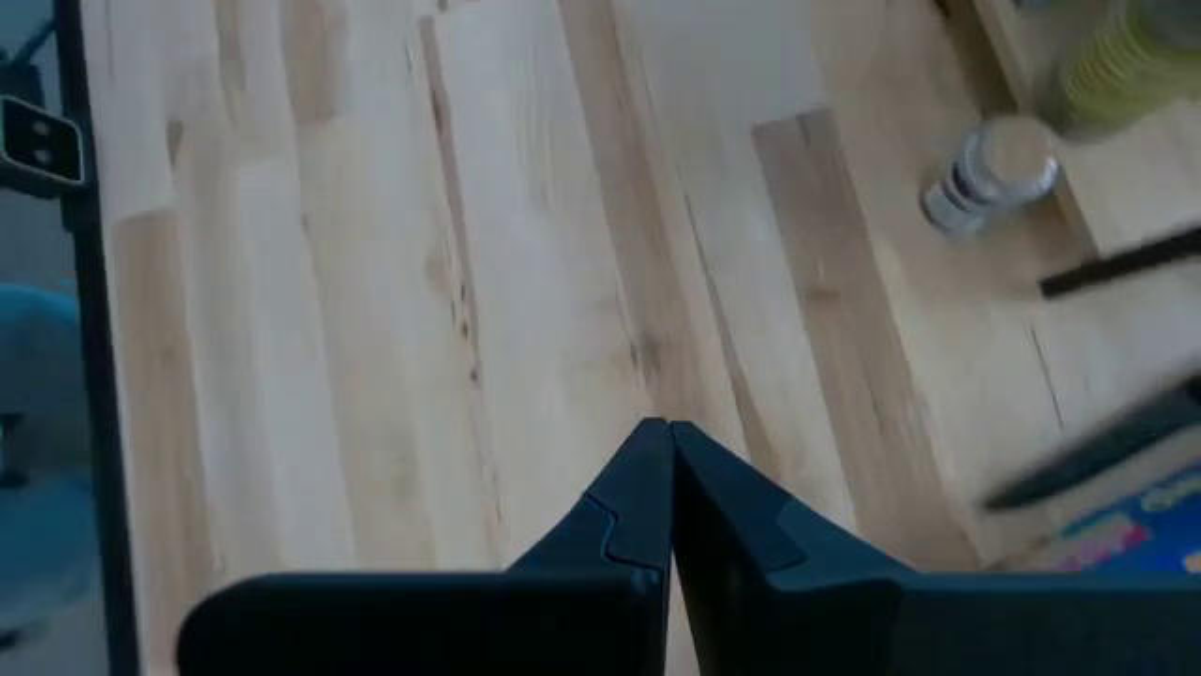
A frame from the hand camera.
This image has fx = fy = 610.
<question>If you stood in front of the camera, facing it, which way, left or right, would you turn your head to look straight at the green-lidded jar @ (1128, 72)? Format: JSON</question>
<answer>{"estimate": "left"}</answer>
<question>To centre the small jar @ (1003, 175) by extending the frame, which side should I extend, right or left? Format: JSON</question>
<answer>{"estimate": "right"}</answer>
